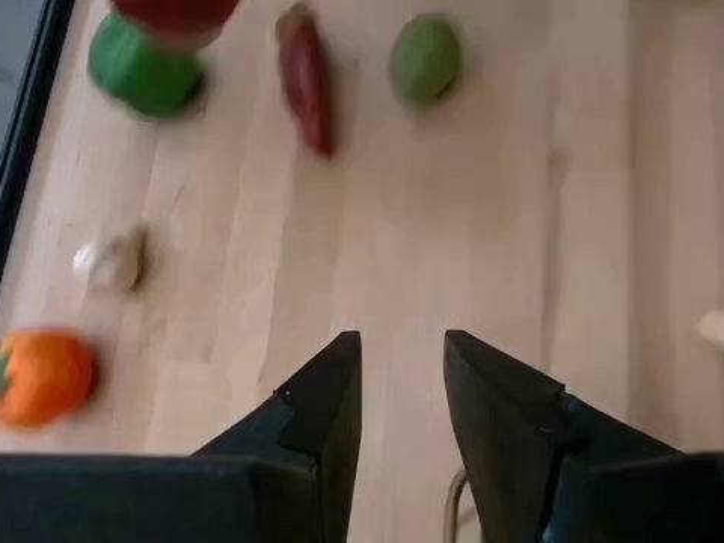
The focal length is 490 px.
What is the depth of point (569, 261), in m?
0.31
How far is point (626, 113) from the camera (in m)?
0.31
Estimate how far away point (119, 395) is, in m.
0.39
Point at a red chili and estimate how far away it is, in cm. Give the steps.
Location: (303, 68)
Edges: (282, 83), (327, 79)
Size in pixels = √((327 - 282)² + (83 - 79)²) = 45 px
True size ≈ 3.5 cm
Distance = focal length · true size / size in pixels = 490 · 3.5 / 45 = 38.1 cm
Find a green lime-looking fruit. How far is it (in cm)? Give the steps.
Location: (424, 58)
Edges: (391, 60), (460, 60)
Size in pixels = 460 - 391 = 69 px
True size ≈ 4.8 cm
Distance = focal length · true size / size in pixels = 490 · 4.8 / 69 = 34.1 cm
